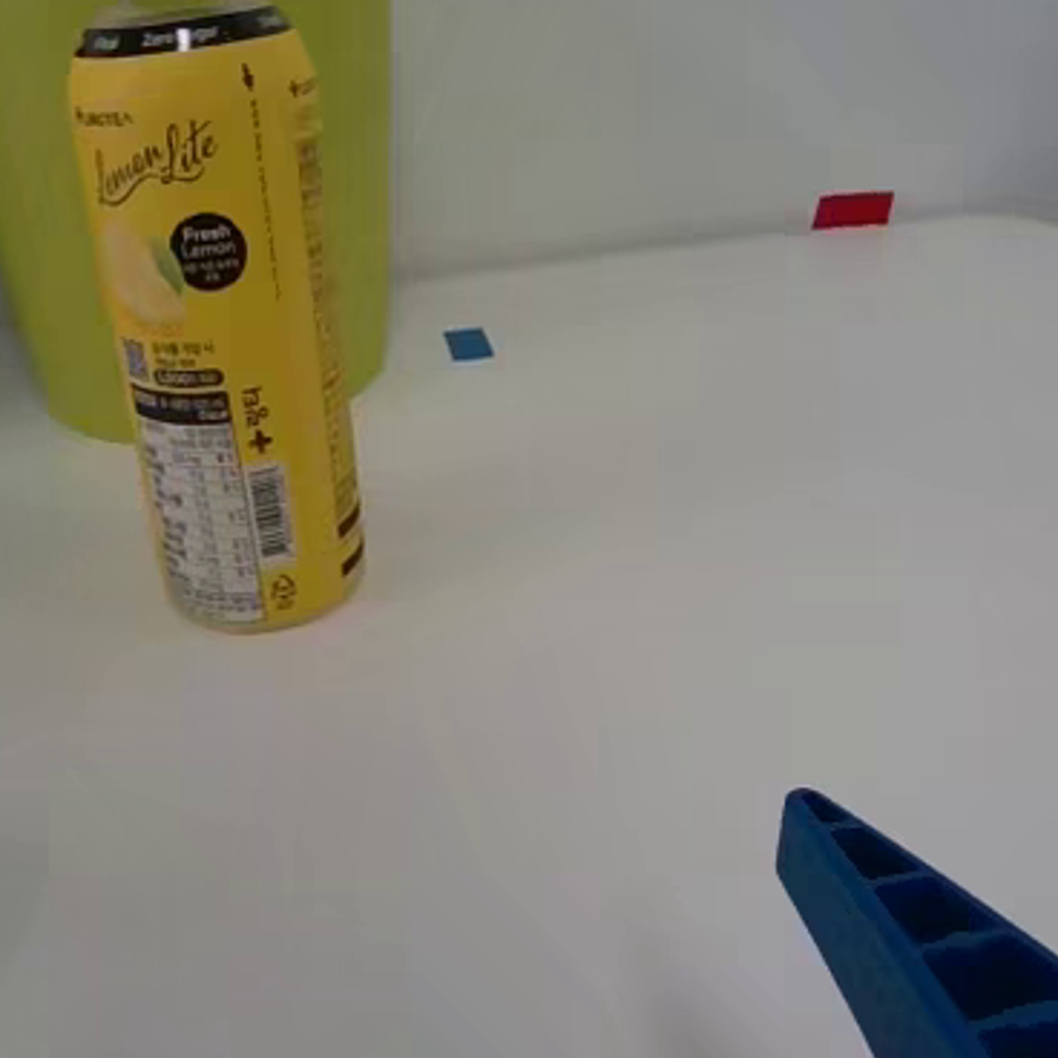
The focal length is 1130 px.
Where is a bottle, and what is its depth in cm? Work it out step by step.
Pixel: (196, 133)
Endpoints: (96, 244), (322, 222)
Apparent size = √((322 - 96)² + (244 - 222)²) = 227 px
True size ≈ 5.8 cm
Depth = focal length × true size / apparent size = 1130 × 5.8 / 227 = 28.9 cm
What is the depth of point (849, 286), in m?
0.55
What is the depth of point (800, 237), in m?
0.62
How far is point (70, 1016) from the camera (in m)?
0.23
